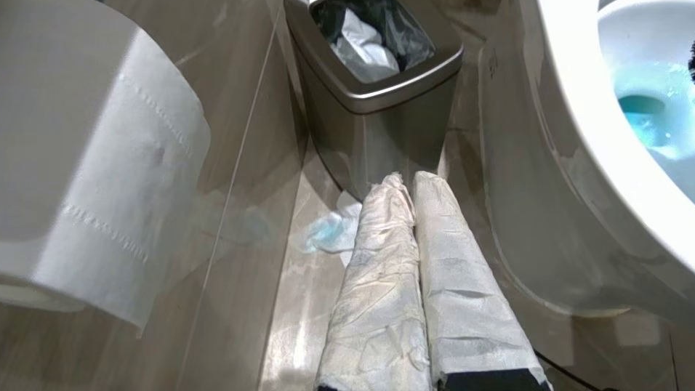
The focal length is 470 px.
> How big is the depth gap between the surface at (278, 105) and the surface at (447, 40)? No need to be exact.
10 cm
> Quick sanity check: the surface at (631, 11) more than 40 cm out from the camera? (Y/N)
Y
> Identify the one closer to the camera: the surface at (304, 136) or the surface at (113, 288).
The surface at (113, 288)
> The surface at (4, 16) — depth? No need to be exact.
18 cm
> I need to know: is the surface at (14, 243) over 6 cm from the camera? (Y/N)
Y
